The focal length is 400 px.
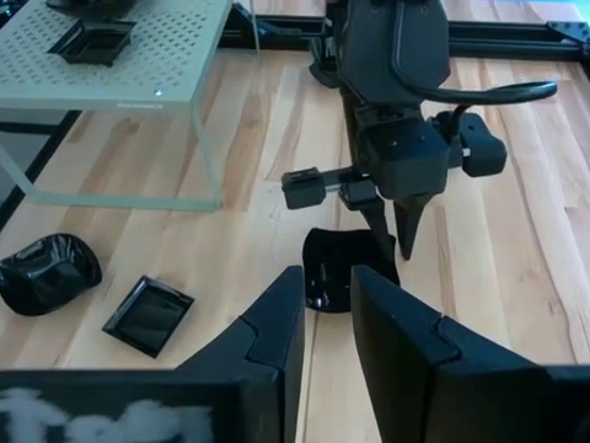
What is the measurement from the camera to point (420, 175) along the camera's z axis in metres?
0.271

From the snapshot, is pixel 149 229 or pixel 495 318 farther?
pixel 149 229

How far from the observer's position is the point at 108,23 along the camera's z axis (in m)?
0.387

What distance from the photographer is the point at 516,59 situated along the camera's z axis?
605 mm

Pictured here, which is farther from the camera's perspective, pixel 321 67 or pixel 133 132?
pixel 321 67

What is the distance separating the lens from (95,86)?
13.73 inches

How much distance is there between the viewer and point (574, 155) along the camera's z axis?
0.483 m

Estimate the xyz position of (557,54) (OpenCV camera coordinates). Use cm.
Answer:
(39.6, -25.1, 59.1)

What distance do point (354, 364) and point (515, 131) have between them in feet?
1.234

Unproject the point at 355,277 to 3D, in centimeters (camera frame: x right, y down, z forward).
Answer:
(1.5, 1.4, 10.1)

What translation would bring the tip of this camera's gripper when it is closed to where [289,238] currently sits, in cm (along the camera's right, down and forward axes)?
(-1.7, 0.0, 32.1)

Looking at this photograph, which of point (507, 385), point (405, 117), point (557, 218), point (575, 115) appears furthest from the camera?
point (575, 115)

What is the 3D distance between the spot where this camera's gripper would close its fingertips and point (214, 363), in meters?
0.056

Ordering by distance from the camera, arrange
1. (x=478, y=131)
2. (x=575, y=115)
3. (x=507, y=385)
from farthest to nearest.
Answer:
(x=575, y=115), (x=478, y=131), (x=507, y=385)

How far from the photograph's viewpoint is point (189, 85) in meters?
0.344

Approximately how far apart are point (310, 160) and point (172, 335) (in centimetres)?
25.7

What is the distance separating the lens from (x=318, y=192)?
322 millimetres

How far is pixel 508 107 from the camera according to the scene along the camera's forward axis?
0.540 meters

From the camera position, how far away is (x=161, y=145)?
1.710ft

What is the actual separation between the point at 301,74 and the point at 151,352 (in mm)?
444

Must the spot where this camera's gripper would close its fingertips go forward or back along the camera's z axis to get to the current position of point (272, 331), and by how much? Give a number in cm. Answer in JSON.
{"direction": "back", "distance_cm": 4.0}

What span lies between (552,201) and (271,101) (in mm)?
377

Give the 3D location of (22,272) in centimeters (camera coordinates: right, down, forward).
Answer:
(-26.3, 4.9, 38.4)

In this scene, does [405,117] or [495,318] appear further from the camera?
[495,318]

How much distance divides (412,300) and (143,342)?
32.8 centimetres

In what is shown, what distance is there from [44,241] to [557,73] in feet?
2.329

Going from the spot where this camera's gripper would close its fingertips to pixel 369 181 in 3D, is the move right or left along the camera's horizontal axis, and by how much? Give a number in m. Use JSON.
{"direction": "right", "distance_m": 0.050}
